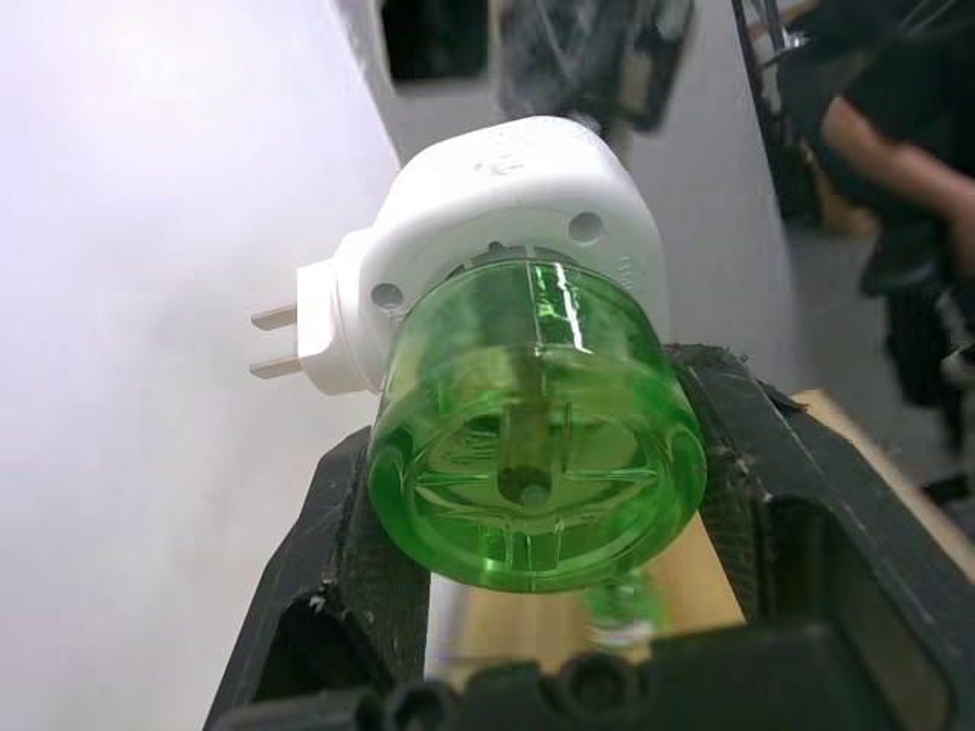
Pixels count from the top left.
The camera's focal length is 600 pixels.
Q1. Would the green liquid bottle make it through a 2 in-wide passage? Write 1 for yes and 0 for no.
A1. 1

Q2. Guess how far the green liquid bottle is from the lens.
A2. 2.8 in

